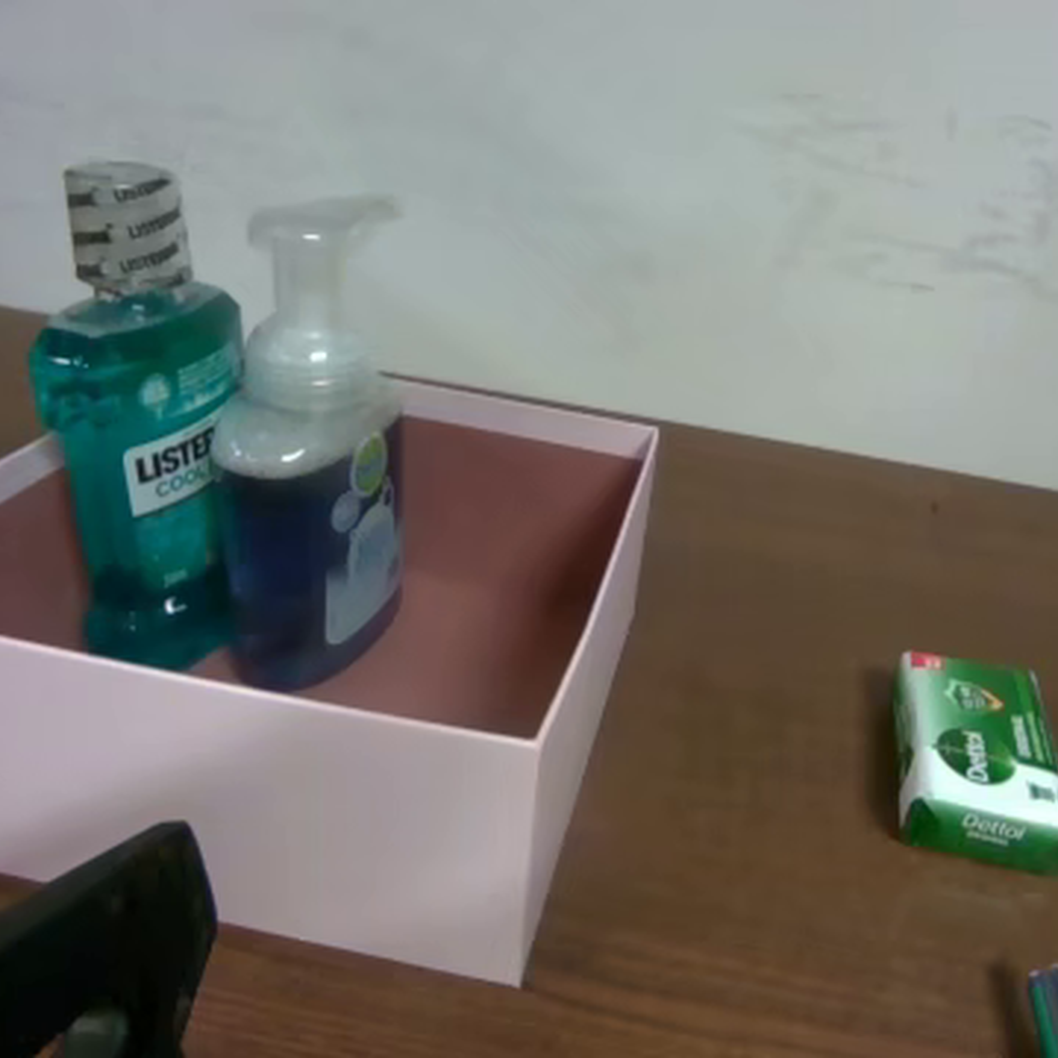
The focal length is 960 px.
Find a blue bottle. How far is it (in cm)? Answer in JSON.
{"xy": [307, 445], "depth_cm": 31.2}
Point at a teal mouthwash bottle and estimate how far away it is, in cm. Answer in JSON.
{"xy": [136, 351], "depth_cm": 28.9}
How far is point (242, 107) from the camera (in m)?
0.566
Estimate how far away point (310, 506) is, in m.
0.318
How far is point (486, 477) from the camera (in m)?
0.400
